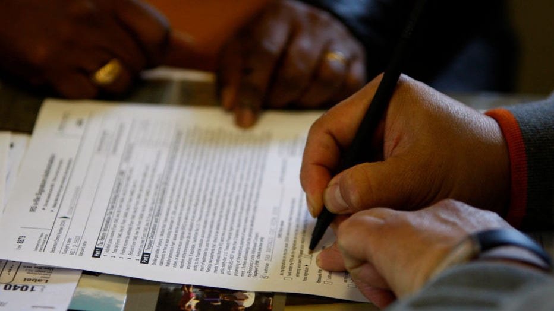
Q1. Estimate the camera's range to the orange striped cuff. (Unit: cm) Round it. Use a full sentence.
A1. From the lens, the orange striped cuff is about 50 centimeters away.

